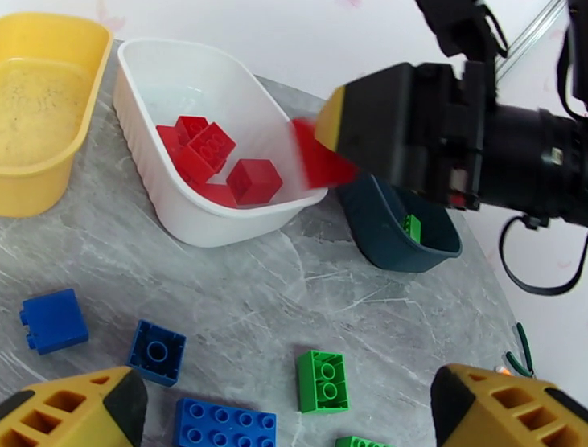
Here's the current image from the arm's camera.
> Which sits further from the lens, the spot at pixel (231, 85) or the blue legos seen at (52, 319)?
The spot at pixel (231, 85), it's more distant.
> What's the distance to the teal tray seen at (396, 244) from the camera position?
Somewhere near 350mm.
> please estimate depth for the spot at pixel (224, 149)
The depth is 297mm.
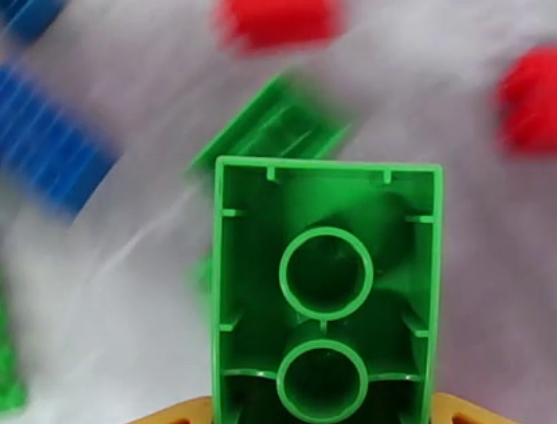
> Which sits further from the lens, the long green lego seen at (326, 307) or the spot at pixel (412, 93)?
The spot at pixel (412, 93), it's more distant.
> What's the distance to the spot at pixel (305, 150) from the camera position?
Somewhere near 190mm.
> please estimate depth for the spot at pixel (435, 48)
The depth is 212mm.
